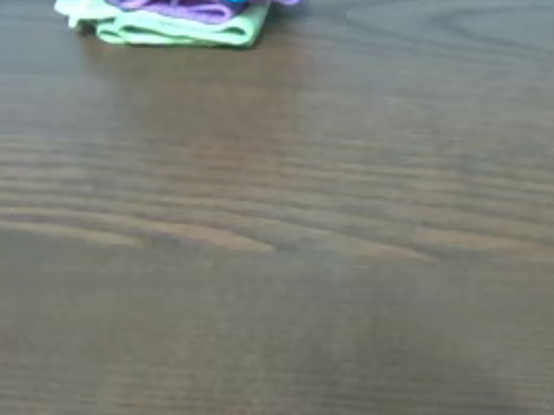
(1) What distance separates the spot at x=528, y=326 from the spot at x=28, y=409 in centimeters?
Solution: 20.2 cm
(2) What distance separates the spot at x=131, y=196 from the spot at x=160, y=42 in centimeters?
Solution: 15.4 cm
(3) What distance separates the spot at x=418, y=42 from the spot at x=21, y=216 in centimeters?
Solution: 28.0 cm
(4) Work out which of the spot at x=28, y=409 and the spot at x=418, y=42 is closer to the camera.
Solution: The spot at x=28, y=409
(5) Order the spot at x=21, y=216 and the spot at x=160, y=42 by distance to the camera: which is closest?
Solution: The spot at x=21, y=216
